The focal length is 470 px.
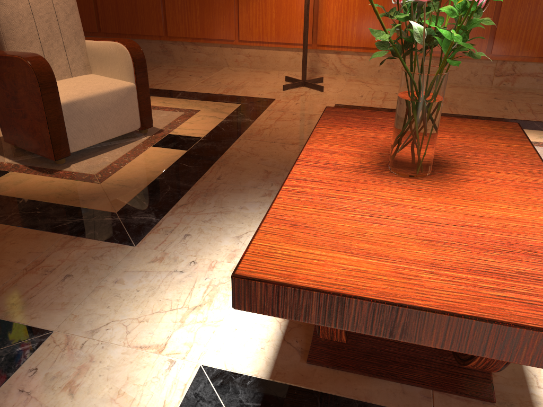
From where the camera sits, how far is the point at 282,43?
15.5 ft

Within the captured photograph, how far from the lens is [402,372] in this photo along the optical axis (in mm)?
1348

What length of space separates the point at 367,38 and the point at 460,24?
3598mm

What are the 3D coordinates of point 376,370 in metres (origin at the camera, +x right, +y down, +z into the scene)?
(0.30, 0.54, 1.36)

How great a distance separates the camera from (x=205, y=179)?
251cm

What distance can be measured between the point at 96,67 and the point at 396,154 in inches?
95.0

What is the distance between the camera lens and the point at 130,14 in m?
4.99

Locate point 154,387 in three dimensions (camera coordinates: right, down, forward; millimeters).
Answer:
(-327, 565, 1306)

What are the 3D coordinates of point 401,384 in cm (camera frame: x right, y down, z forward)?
(37, 56, 132)

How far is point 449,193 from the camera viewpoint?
122 centimetres

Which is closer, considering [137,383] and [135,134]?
[137,383]

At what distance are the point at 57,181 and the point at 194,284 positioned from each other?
1.20 m

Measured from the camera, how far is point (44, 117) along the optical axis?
8.17ft

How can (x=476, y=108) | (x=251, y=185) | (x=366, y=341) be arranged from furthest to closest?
(x=476, y=108)
(x=251, y=185)
(x=366, y=341)

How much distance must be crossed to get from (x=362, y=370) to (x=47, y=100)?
206 centimetres

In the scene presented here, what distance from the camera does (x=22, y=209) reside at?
7.23 ft

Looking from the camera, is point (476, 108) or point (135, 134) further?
point (476, 108)

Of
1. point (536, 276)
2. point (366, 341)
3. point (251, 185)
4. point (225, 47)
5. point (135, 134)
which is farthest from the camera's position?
point (225, 47)

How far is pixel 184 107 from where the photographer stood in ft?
12.0

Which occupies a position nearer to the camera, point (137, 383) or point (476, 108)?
point (137, 383)

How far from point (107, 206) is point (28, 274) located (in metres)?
0.54

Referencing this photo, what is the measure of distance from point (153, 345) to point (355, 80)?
3611mm

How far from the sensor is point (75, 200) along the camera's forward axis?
229 centimetres
